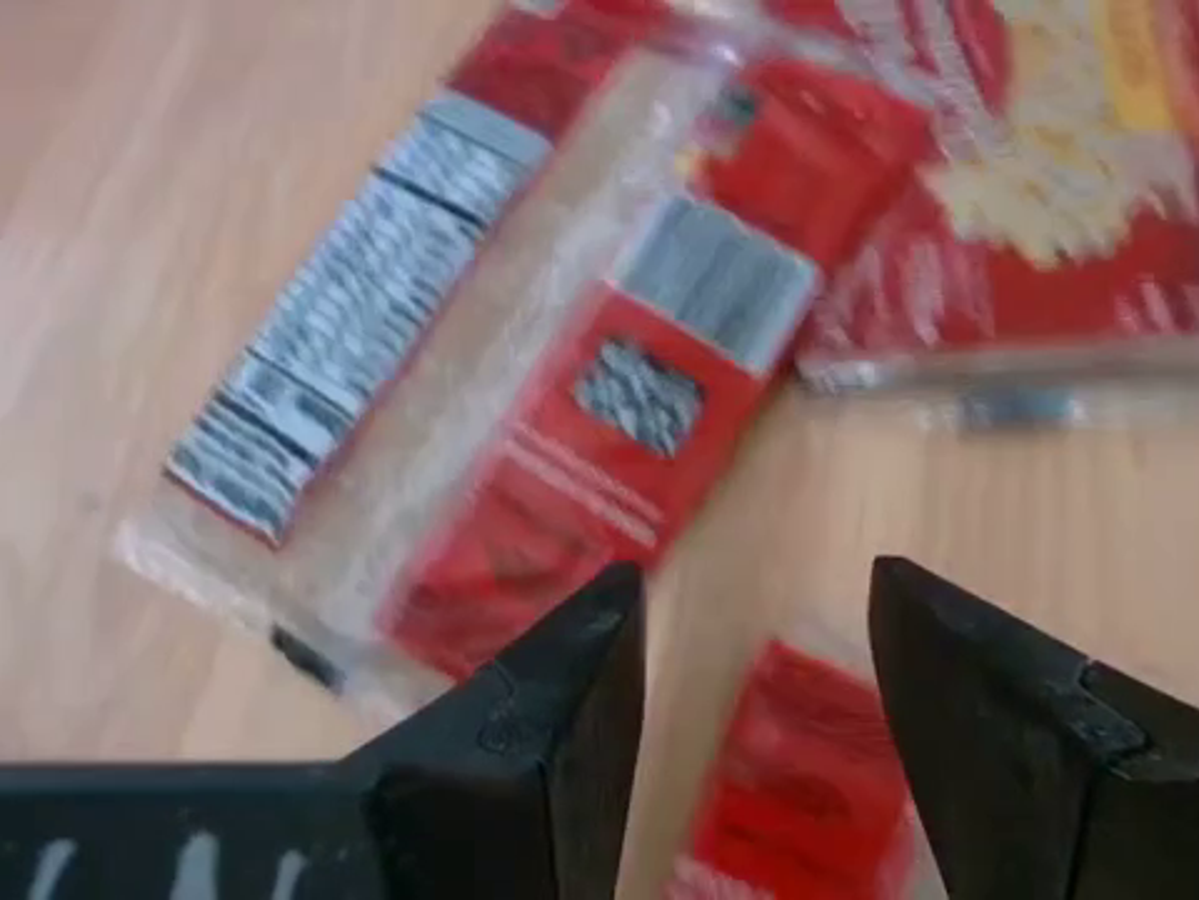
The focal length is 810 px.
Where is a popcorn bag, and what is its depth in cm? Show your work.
Position in the image: (460, 436)
Opposite edges: (346, 206), (718, 472)
Size in pixels = sqrt((718 - 346)^2 + (472 - 206)^2) = 457 px
Physical size ≈ 10.7 cm
Distance = focal length * physical size / size in pixels = 810 * 10.7 / 457 = 19.0 cm
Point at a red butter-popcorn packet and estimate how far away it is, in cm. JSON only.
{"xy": [805, 833], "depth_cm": 14.9}
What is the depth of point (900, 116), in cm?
18.9
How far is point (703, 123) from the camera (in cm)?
18.4
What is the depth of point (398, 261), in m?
0.183
